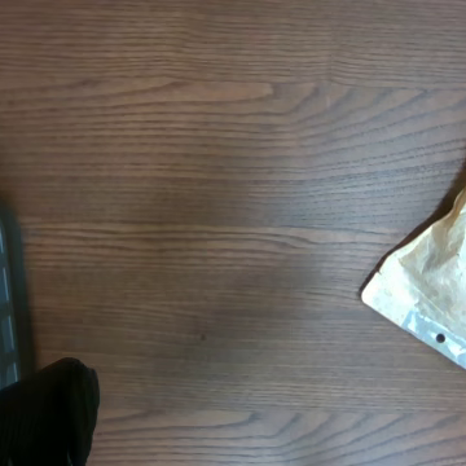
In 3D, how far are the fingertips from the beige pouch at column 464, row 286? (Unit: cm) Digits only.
27.3
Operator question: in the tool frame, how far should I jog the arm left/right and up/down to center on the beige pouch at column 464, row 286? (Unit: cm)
right by 13.6 / down by 11.1
